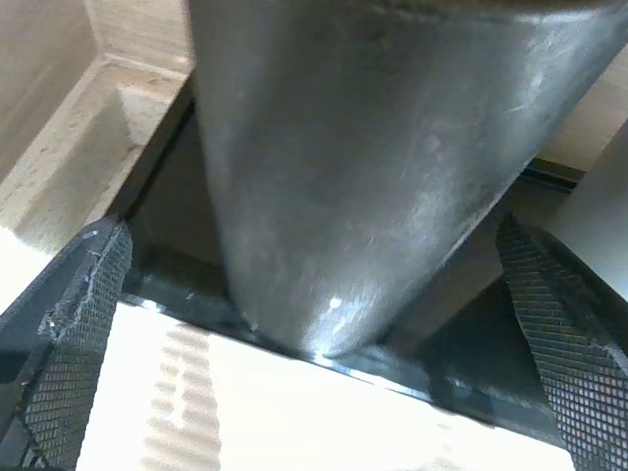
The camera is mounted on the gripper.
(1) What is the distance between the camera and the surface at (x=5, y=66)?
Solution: 175 mm
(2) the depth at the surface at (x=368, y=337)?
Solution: 149 mm
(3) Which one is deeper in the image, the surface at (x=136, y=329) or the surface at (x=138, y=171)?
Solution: The surface at (x=138, y=171)
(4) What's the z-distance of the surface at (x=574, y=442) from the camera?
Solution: 84 mm
